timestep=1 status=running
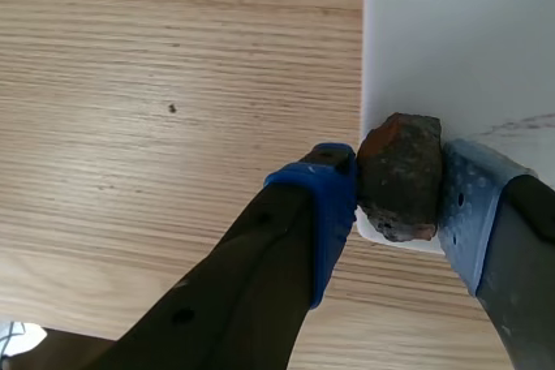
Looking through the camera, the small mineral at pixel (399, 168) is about 4.9in away.
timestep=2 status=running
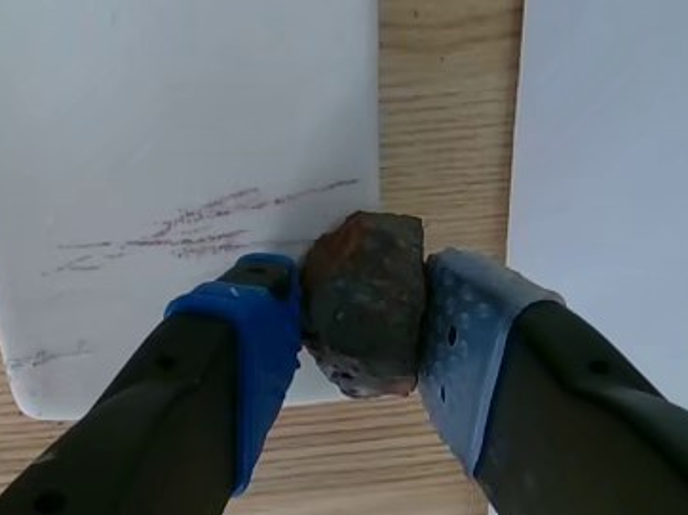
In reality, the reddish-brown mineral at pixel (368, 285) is 0.8in wide.
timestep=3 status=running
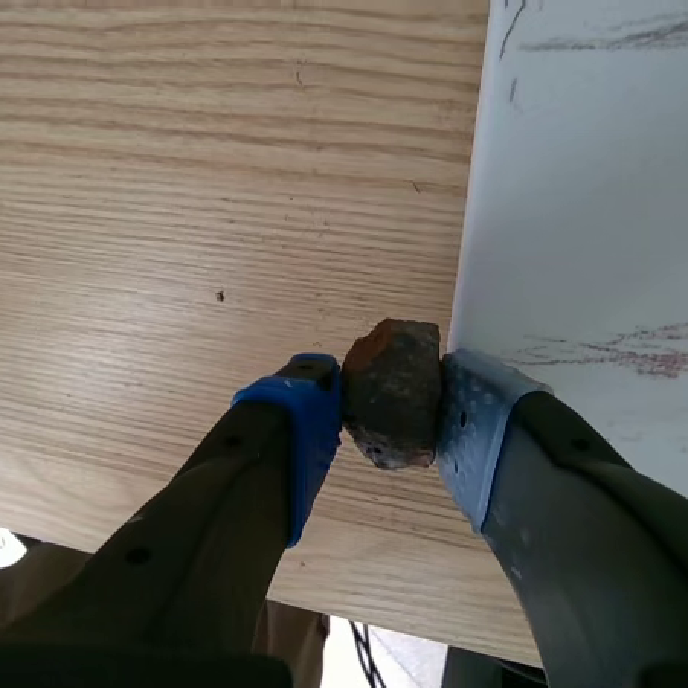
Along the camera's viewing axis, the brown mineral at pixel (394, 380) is 4.9in out.
